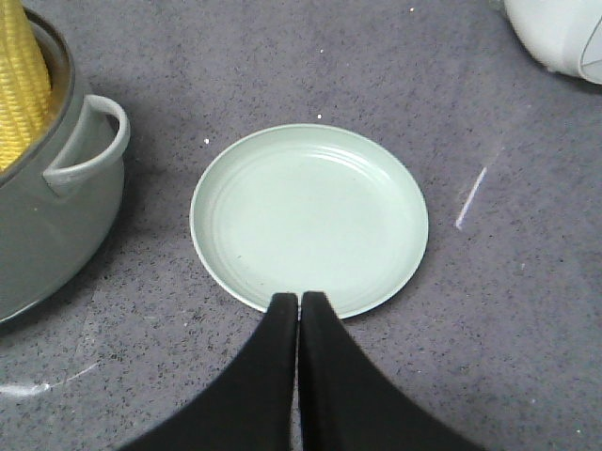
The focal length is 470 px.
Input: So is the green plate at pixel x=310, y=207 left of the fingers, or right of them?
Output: right
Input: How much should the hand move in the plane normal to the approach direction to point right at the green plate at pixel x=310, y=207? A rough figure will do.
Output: right by 1 cm / down by 7 cm
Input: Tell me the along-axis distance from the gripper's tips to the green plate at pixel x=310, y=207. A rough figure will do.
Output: approximately 29 cm
